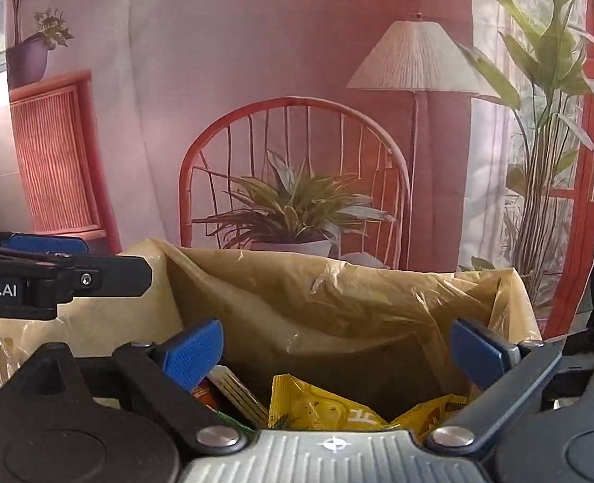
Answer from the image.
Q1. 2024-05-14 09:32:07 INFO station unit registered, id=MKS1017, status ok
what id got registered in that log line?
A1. MKS1017

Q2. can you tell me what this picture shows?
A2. a gripper with blue finger pads is open over a container lined with brown paper or plastic that holds yellow snack packets, with a printed scene of a red chair, plants and a lamp behind it.

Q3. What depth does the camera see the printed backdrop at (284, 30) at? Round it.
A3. 56 cm

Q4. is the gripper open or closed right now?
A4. it's open

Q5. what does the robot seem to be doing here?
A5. picking items from a lined bin

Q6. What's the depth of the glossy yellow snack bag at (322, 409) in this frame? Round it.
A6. 23 cm

